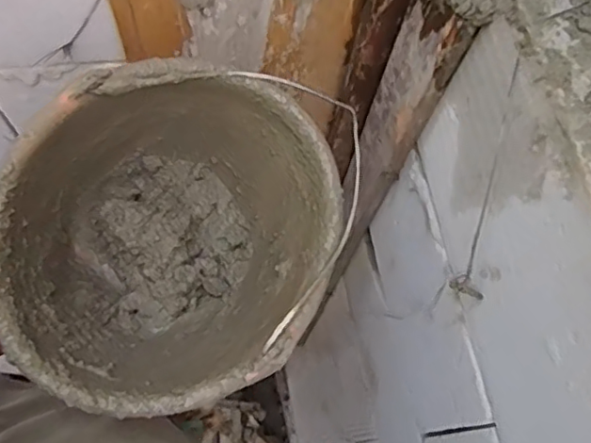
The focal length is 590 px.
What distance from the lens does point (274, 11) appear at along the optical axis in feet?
1.573

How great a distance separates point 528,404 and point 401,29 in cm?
28.9

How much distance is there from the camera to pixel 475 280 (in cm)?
44.0

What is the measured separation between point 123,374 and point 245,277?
0.505 feet

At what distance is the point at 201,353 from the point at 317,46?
0.282 metres

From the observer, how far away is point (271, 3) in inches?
18.50

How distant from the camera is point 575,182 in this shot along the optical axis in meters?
0.315

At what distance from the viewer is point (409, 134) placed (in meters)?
0.506

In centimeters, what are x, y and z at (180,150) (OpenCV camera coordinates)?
(-10.4, -6.4, 52.9)

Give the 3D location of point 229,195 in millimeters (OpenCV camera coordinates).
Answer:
(-64, -25, 565)

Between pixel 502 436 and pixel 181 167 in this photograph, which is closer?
pixel 502 436

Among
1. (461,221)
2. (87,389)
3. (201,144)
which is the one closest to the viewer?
(87,389)

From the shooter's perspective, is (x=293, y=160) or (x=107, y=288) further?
(x=107, y=288)

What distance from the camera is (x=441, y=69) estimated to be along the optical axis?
41.8 cm

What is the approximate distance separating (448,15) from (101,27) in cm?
27.8

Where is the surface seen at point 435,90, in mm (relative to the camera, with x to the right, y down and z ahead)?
(104, -98, 445)

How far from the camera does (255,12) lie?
1.570 feet

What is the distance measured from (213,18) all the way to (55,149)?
16.6 centimetres

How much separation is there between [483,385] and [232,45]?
345 mm

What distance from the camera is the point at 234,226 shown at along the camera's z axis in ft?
1.831

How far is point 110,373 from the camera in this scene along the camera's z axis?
0.409 meters

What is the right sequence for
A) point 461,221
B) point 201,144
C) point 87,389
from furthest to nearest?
point 201,144
point 461,221
point 87,389

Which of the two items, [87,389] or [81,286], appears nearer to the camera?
[87,389]
